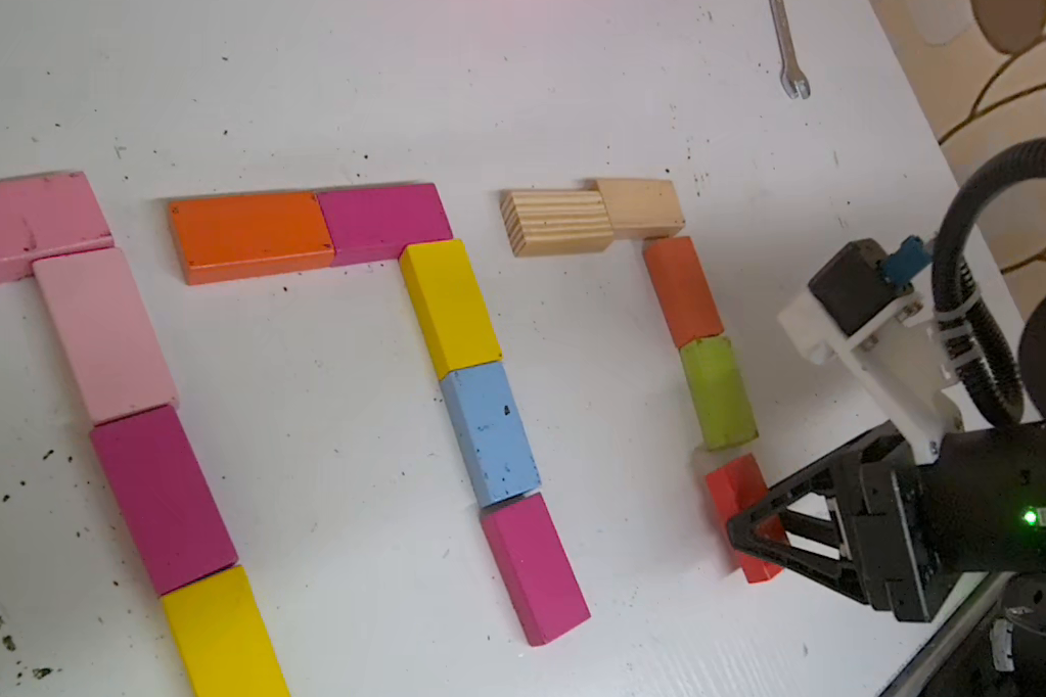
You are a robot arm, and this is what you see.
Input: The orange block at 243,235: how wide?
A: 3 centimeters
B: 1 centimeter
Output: A
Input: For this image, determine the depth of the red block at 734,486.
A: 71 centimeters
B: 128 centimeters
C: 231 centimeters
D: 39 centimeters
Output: D
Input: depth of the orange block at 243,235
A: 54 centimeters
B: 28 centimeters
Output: B
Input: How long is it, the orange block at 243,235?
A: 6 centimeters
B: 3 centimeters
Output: A
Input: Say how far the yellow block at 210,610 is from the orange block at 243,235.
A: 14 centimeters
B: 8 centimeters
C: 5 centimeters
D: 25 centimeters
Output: A
